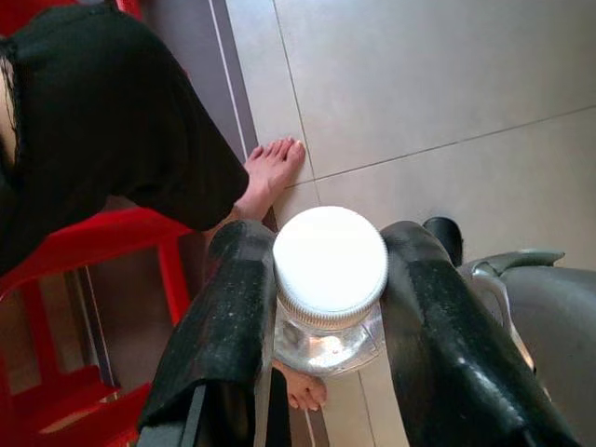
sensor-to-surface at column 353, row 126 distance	657 millimetres.
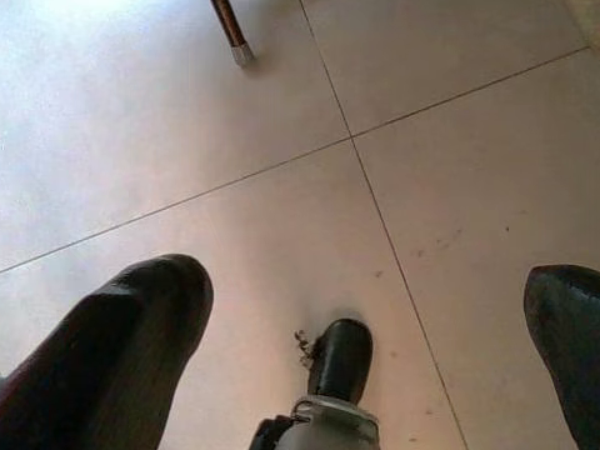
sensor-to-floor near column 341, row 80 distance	679 millimetres.
